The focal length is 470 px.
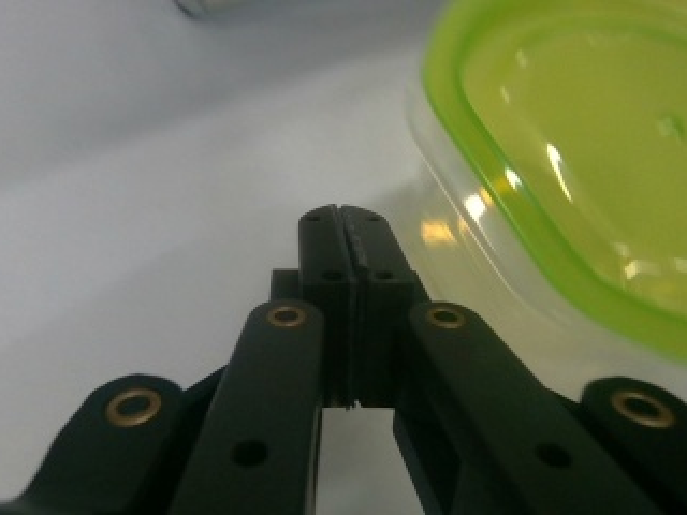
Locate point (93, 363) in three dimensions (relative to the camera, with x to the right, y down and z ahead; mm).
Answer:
(-62, 27, 111)

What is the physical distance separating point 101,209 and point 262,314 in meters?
0.079

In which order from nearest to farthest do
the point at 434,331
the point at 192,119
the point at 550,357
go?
the point at 434,331 → the point at 550,357 → the point at 192,119

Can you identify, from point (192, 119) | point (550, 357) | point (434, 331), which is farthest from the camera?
point (192, 119)

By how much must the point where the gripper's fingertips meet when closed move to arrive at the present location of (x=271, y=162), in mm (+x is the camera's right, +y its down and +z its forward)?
(-24, -32, 35)

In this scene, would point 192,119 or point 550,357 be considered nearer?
point 550,357

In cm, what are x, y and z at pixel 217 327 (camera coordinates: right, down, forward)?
(-3.4, 1.9, 12.2)

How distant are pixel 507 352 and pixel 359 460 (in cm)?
6.0

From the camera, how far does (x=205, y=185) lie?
0.455 ft

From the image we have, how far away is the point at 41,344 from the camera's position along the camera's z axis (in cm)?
11.1

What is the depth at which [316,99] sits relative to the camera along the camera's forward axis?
162mm

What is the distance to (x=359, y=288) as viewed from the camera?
0.086 m

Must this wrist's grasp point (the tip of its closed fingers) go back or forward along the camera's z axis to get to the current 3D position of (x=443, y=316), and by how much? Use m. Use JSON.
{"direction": "back", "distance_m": 0.031}

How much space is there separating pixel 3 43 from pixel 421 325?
0.544ft

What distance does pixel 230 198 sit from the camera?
139mm

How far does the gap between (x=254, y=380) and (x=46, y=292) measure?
8.5 cm

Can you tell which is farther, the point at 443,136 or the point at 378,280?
the point at 443,136

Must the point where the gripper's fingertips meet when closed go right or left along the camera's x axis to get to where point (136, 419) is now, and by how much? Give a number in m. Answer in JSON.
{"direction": "left", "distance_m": 0.027}

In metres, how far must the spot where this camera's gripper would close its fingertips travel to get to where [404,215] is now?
0.043

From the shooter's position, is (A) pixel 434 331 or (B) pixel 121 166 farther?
(B) pixel 121 166

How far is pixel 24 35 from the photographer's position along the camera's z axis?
149mm

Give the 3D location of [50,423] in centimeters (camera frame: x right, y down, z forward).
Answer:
(-6.9, 3.9, 10.4)

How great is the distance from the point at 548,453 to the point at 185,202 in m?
0.113

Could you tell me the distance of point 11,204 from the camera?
0.124 m

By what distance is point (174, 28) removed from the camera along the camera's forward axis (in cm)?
16.3

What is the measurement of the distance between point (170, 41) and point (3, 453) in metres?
0.137

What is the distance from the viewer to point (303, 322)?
7.7 cm
